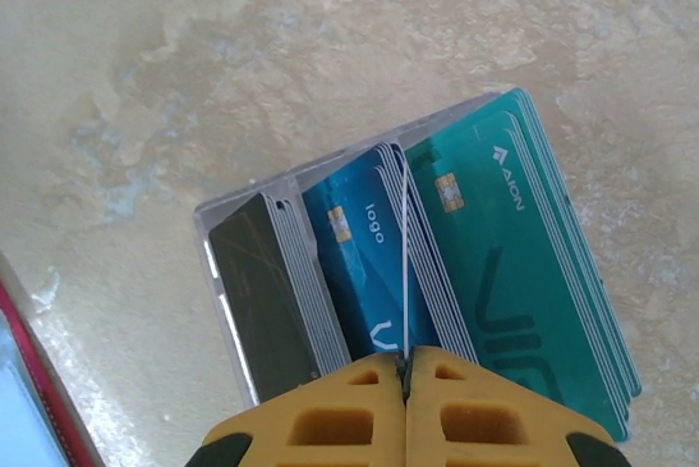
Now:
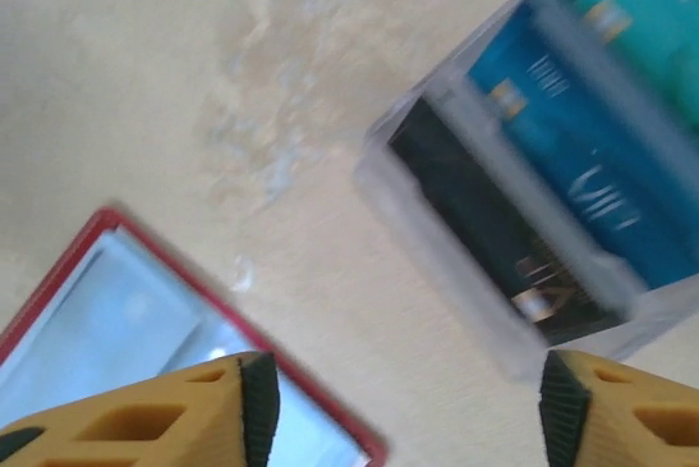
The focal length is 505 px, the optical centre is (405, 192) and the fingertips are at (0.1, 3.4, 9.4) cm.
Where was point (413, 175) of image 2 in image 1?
[219, 273]
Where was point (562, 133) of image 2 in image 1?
[373, 278]
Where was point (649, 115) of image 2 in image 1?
[448, 298]
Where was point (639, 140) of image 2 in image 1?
[430, 316]
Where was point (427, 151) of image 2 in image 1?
[244, 251]
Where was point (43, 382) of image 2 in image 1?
out of view
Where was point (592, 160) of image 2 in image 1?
[388, 314]
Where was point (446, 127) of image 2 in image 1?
[274, 232]
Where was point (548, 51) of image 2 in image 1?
[383, 200]
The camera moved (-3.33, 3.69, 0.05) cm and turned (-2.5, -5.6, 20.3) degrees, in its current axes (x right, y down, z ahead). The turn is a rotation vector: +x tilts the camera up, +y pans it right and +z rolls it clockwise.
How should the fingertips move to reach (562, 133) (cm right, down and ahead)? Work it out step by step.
In image 1: (373, 278)
Lens distortion: small
Without the rotation = (373, 278) rotated by (2.5, 5.6, -20.3) degrees = (449, 253)
Shift in y = 253 - 133 = 120 px
Pixels from centre = 253 - 192 = 61 px
Depth = (focal length × move down - pixels from centre × move ahead) / shift = (505 × 3.69 - 61 × 0.05) / 120 = (1863.45 - 3.05) / 120 = 1860.4 / 120 = 15.5 cm
Right of the camera = (x - centre x) × depth / focal length = (562 - 405) × 15.5 / 505 = 4.8 cm
Down from the camera = (y - centre y) × depth / focal length = (133 - 192) × 15.5 / 505 = -1.8 cm
Offset = (right, down, depth) - fingertips = (4.8, -1.8, 15.5) - (0.1, 3.4, 9.4) = (4.7, -5.2, 6.1) cm
Is that point where the fingertips would close? no
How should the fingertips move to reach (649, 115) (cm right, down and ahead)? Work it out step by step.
In image 1: (448, 298)
Lens distortion: small
Without the rotation = (448, 298) rotated by (2.5, 5.6, -20.3) degrees = (528, 247)
Shift in y = 247 - 115 = 132 px
Pixels from centre = 247 - 192 = 55 px
Depth = (focal length × move down - pixels from centre × move ahead) / shift = (505 × 3.69 - 55 × 0.05) / 132 = (1863.45 - 2.75) / 132 = 1860.7 / 132 = 14.1 cm
Right of the camera = (x - centre x) × depth / focal length = (649 - 405) × 14.1 / 505 = 6.8 cm
Down from the camera = (y - centre y) × depth / focal length = (115 - 192) × 14.1 / 505 = -2.1 cm
Offset = (right, down, depth) - fingertips = (6.8, -2.1, 14.1) - (0.1, 3.4, 9.4) = (6.7, -5.5, 4.7) cm
Is that point where the fingertips would close? no
